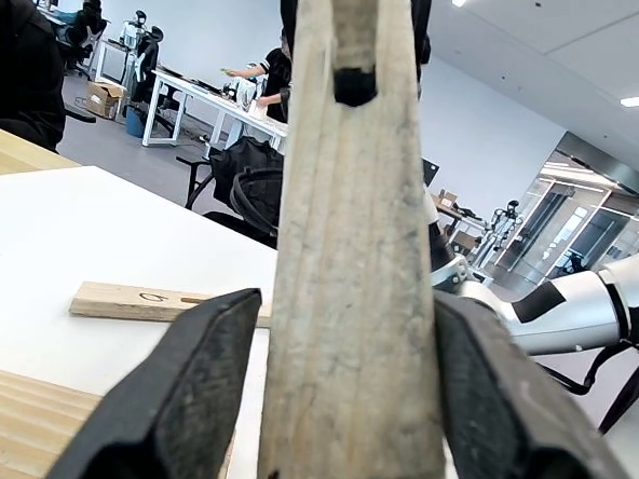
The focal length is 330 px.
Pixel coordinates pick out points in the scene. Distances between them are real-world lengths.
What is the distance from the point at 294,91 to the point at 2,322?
34.3 cm

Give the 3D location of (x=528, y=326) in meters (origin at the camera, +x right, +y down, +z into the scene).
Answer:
(0.203, 0.084, 0.307)

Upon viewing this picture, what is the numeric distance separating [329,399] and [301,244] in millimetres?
39

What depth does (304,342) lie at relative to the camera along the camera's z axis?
7.9 centimetres

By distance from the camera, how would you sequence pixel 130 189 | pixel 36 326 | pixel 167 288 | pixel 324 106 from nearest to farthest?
pixel 324 106, pixel 36 326, pixel 167 288, pixel 130 189

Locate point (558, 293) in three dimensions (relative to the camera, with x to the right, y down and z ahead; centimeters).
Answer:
(23.3, 5.3, 31.0)

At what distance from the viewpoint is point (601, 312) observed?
29.2cm

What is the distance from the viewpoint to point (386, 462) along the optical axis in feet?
0.222

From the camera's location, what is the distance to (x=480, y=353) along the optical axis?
60 mm

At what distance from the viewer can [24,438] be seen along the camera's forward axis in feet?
0.620

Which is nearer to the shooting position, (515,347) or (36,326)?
(515,347)

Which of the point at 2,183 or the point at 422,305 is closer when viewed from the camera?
the point at 422,305

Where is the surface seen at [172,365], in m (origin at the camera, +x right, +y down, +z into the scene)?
(-0.027, 0.023, 0.060)

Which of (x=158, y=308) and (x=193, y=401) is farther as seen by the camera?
(x=158, y=308)

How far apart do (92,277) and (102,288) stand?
0.046 m

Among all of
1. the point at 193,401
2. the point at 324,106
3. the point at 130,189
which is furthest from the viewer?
the point at 130,189

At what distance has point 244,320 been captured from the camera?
79mm

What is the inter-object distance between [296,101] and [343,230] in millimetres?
44

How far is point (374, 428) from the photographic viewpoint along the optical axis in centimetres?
6.9

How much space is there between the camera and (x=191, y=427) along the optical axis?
0.058 m

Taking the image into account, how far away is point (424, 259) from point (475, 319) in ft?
0.067

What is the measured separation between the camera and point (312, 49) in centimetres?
10.6
